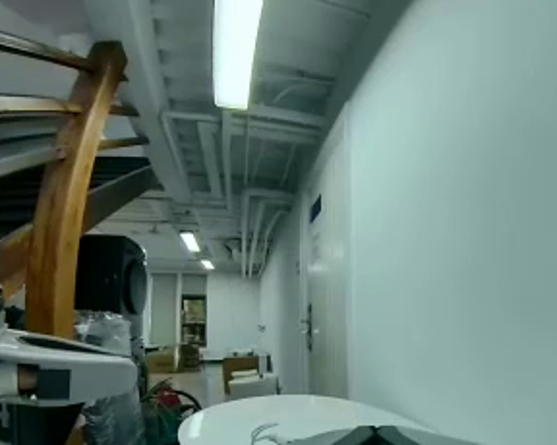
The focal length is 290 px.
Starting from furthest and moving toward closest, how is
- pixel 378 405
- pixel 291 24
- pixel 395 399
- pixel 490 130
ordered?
pixel 291 24, pixel 378 405, pixel 395 399, pixel 490 130

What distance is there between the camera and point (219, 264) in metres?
4.601

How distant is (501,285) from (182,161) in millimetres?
2702

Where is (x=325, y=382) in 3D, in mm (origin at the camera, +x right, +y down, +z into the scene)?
(223, 877, 1464)

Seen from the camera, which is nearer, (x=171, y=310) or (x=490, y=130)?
(x=490, y=130)

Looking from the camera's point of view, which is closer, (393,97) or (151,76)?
(393,97)

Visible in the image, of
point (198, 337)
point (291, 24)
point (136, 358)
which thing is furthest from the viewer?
point (198, 337)

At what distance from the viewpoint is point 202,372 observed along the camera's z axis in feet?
16.430

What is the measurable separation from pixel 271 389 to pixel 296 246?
87.67 inches

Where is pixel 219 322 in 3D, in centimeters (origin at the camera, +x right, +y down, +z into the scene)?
(-99.3, 154.3, 467.9)

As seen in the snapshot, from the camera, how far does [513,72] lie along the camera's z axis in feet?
1.405

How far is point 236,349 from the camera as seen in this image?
14.982 feet

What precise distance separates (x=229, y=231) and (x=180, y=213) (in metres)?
0.644

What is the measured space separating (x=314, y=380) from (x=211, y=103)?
1985mm

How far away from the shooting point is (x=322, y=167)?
1850 millimetres

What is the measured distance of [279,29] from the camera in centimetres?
151.4

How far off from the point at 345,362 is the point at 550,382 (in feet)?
3.284

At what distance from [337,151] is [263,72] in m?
0.724

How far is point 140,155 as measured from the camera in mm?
3099

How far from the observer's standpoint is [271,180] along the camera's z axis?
2.882 meters

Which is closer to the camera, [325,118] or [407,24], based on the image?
[407,24]

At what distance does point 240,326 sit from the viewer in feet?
15.278

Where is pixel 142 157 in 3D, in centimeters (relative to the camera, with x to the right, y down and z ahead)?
(-139.1, -67.3, 311.9)
